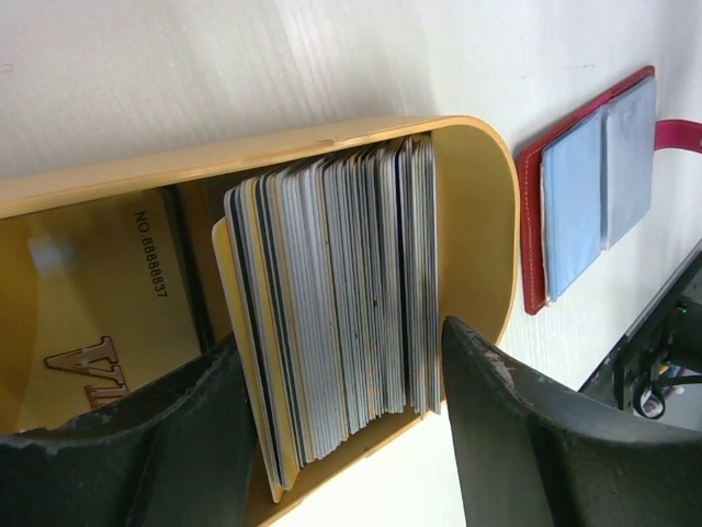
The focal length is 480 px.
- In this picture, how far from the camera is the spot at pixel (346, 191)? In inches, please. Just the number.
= 4.9
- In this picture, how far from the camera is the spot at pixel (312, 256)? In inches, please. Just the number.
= 4.9
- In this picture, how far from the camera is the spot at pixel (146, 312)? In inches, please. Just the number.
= 5.1
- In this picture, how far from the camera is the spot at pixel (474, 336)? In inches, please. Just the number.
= 4.6
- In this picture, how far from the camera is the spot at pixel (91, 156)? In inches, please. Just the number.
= 4.8
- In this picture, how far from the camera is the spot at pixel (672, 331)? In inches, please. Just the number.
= 16.7
